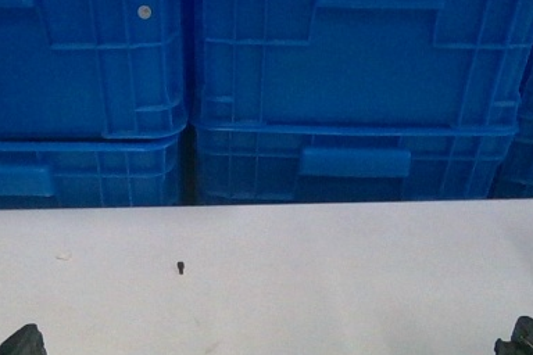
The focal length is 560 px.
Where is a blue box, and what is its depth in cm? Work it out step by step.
Pixel: (269, 164)
Endpoints: (197, 165), (497, 165)
Size in the image = 497 - 197 = 300 px
True size ≈ 29.2 cm
Distance from the camera = focal length × true size / size in the image = 560 × 29.2 / 300 = 54.5 cm
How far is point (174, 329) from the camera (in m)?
0.373
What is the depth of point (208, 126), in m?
0.520
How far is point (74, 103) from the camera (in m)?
0.469
